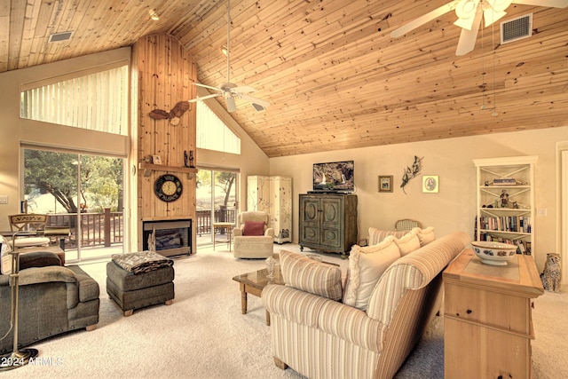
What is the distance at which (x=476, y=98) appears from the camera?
4.09 m

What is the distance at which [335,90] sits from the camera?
4918mm

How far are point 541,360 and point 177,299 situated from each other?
144 inches

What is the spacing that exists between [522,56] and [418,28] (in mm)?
1290

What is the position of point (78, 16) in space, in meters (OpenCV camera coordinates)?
(-2.41, -2.03, 3.21)

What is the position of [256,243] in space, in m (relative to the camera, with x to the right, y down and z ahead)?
(-0.56, 1.08, 5.46)

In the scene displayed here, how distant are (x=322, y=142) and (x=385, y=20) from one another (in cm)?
322

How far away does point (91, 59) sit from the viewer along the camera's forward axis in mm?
4984

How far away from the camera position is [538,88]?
3643 millimetres

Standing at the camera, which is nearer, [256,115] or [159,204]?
[159,204]

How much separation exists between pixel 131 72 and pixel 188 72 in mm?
1097

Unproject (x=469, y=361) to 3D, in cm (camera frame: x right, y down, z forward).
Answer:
(116, 107, 170)

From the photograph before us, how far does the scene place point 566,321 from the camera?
114 inches

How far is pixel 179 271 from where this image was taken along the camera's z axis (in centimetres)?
469

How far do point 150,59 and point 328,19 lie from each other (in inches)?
142

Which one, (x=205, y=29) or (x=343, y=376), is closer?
(x=343, y=376)

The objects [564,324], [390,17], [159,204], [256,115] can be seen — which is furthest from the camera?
[256,115]

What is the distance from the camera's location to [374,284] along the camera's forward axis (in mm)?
1701

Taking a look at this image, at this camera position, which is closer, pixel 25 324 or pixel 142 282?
pixel 25 324

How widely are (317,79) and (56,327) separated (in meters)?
4.79

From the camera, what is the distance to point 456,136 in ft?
16.3

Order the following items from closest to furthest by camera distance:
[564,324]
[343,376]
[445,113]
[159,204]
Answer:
[343,376]
[564,324]
[445,113]
[159,204]

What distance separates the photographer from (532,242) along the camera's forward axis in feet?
13.3
